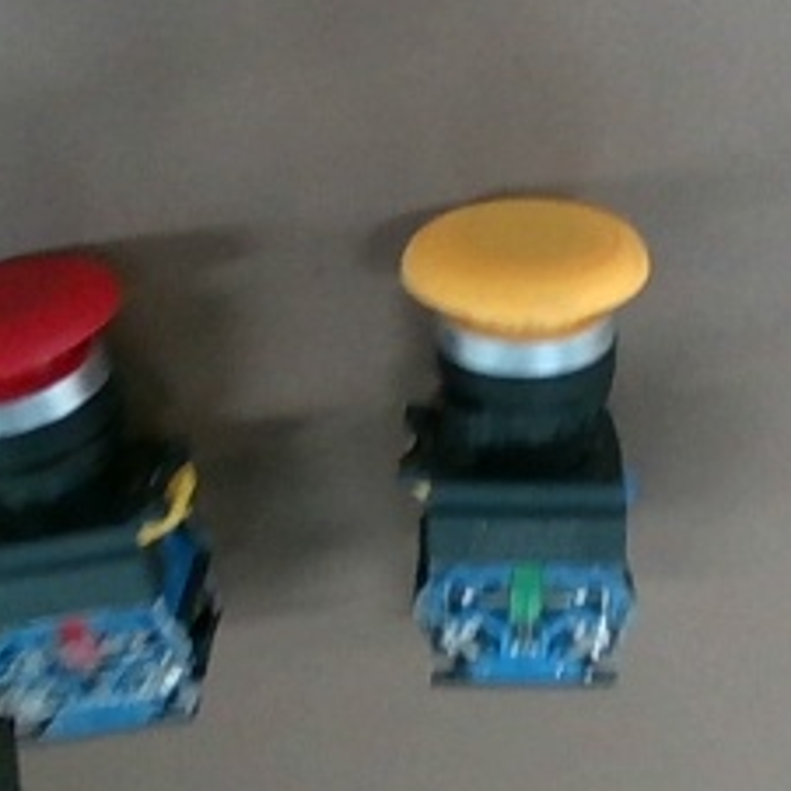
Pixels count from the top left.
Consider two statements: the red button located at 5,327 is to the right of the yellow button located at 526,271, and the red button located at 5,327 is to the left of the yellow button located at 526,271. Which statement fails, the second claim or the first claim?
the first claim

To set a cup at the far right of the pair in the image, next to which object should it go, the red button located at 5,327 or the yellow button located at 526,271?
the yellow button

